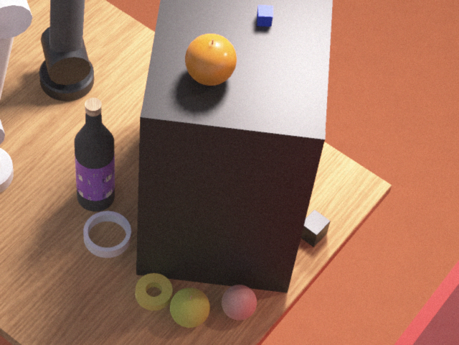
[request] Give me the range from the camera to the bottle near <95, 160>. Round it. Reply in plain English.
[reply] The depth is 220 cm.
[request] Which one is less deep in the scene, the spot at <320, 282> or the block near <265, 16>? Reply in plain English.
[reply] The block near <265, 16> is nearer.
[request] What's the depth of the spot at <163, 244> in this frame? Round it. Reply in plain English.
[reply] Close to 216 cm.
